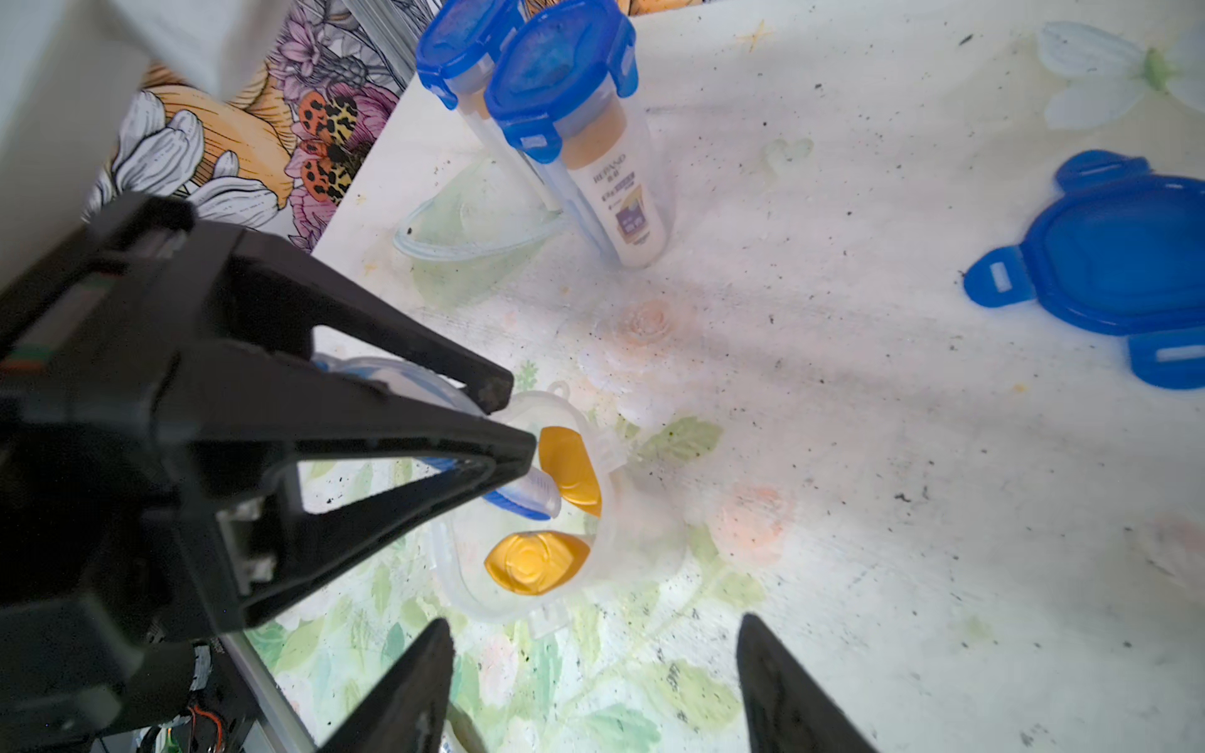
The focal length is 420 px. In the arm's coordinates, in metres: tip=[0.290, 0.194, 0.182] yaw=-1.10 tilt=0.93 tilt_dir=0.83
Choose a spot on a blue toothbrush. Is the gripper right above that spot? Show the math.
Blue toothbrush: at (522, 499)
Going straight down, the gripper lands at: (724, 601)
Gap right in the picture ~ -0.044 m
Gap up in the picture ~ 0.035 m
Picture right, in the arm's axes = (cos(yaw), sin(yaw)) = (cos(-1.10), sin(-1.10)) = (0.454, -0.891)
Picture up, in the arm's axes = (-sin(yaw), cos(yaw)) = (0.891, 0.454)
Move = gap right * picture right + gap up * picture up = -0.044 * (0.454, -0.891) + 0.035 * (0.891, 0.454) = (0.011, 0.055) m
New position = tip + move = (0.290, 0.194) + (0.011, 0.055) = (0.301, 0.249) m
Length of the move = sqrt(0.011**2 + 0.055**2) = 0.056 m
Lined up (within 0.02 m)? 0.056 >= 0.02, so no
